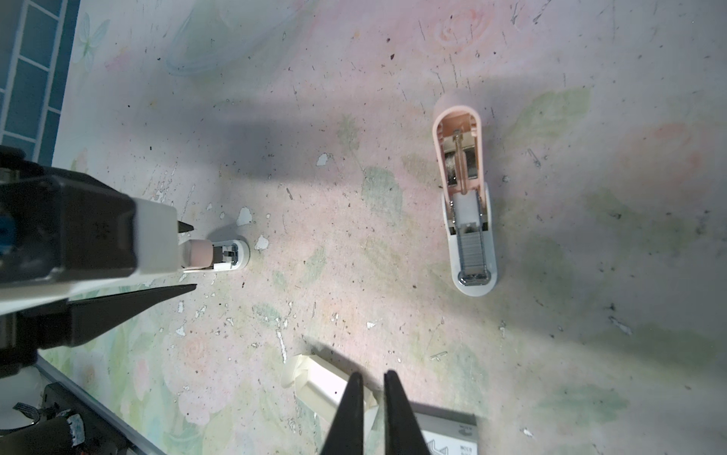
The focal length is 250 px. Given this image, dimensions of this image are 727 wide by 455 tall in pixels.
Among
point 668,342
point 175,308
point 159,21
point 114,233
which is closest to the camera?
point 114,233

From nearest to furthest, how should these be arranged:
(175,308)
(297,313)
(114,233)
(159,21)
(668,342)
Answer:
(114,233) < (668,342) < (297,313) < (175,308) < (159,21)

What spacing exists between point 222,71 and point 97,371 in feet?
1.29

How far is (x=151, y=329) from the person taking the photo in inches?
11.76

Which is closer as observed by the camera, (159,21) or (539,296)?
(539,296)

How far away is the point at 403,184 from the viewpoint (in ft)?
0.64

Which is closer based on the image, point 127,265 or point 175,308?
point 127,265

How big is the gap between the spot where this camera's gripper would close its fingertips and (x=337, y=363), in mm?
120

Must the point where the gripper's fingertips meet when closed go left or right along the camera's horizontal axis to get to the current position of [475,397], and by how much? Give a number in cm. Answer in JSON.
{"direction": "right", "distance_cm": 6.9}

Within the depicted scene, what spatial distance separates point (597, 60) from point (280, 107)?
9.64 inches

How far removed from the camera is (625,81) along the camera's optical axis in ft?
0.49

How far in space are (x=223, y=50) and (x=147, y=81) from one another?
0.478ft

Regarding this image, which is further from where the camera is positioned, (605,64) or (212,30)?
(212,30)

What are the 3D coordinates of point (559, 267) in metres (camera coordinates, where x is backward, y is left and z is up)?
(-0.153, -0.114, -0.016)

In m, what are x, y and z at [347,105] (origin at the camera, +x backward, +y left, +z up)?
(-0.220, 0.019, 0.107)

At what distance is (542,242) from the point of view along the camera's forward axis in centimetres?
15.8

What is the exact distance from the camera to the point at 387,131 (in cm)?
20.3

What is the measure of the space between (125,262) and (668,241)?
9.89 inches

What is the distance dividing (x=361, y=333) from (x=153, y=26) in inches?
18.64

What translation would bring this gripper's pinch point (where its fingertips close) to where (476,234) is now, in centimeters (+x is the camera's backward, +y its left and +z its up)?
(-6.2, -6.6, 5.2)

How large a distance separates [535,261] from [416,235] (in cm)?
7.5

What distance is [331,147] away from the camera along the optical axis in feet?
0.73

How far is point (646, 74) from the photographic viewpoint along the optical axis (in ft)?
0.48

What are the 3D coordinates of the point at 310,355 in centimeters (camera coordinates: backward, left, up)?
(-20.4, 4.7, -8.8)

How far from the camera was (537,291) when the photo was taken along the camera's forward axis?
157mm

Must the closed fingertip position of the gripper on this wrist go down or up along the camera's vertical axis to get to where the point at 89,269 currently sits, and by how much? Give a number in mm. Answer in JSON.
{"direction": "up", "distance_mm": 41}

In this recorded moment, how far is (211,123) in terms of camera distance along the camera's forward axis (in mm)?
287
